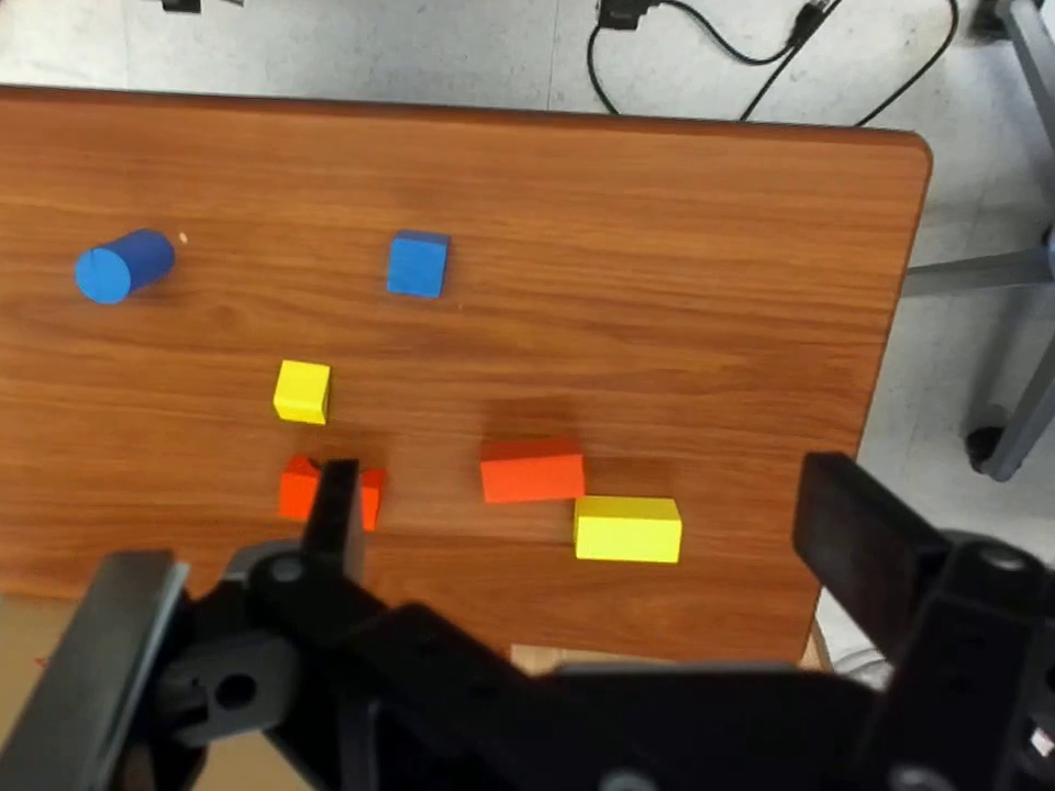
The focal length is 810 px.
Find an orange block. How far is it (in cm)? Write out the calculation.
Pixel: (532, 470)
Endpoints: (481, 473), (582, 468)
Size in the image = sqrt((582 - 481)^2 + (473 - 468)^2) = 101 px
True size: about 6.0 cm
Distance from the camera = focal length * true size / size in the image = 810 * 6.0 / 101 = 48.1 cm
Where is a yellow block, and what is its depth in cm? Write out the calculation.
Pixel: (625, 525)
Endpoints: (575, 527), (682, 530)
Size in the image = sqrt((682 - 575)^2 + (530 - 527)^2) = 107 px
True size: about 6.3 cm
Distance from the camera = focal length * true size / size in the image = 810 * 6.3 / 107 = 47.7 cm
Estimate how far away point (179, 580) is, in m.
0.111
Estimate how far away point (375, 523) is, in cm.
52.9
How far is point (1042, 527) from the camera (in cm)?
132.4
